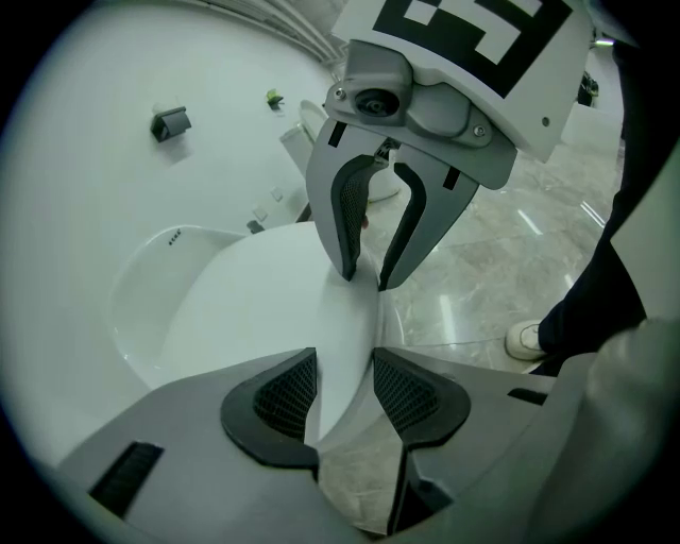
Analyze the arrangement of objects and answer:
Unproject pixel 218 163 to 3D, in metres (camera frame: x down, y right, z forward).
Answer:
(-0.599, -0.705, 0.664)

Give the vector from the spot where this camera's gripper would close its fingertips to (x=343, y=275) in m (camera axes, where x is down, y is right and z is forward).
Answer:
(-0.048, -0.008, 0.023)

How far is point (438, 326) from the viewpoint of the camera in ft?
1.525

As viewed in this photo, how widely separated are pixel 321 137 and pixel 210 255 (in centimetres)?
44.0

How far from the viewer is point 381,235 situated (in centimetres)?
83.9

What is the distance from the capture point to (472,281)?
19.34 inches

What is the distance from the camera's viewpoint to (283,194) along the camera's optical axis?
1146 mm

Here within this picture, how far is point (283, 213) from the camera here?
1.126 meters

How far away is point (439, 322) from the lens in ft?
1.545

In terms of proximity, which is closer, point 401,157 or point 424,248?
point 401,157

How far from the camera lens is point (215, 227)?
661 millimetres

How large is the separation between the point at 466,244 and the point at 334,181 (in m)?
0.720

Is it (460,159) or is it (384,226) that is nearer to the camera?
(460,159)

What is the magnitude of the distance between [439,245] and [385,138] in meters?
0.695

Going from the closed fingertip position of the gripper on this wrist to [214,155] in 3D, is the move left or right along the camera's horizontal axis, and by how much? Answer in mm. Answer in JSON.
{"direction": "left", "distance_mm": 733}

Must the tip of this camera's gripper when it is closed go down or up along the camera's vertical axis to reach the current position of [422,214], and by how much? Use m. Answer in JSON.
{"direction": "up", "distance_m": 0.087}

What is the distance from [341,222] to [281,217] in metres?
1.143

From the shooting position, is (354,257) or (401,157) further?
(354,257)

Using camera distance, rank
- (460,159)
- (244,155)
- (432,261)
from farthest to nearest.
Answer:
(244,155), (432,261), (460,159)

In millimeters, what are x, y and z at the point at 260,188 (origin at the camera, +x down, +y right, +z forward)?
(-550, -563, 948)

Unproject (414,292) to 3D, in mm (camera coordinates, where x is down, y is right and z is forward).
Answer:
(86, 265, 572)

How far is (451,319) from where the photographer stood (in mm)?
457

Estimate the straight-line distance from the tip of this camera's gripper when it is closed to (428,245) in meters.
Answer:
0.084

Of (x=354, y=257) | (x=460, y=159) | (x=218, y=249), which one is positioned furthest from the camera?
(x=218, y=249)

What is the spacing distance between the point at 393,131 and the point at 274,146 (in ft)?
5.013

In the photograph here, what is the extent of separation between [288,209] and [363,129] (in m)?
1.261

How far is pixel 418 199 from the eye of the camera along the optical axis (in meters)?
0.088
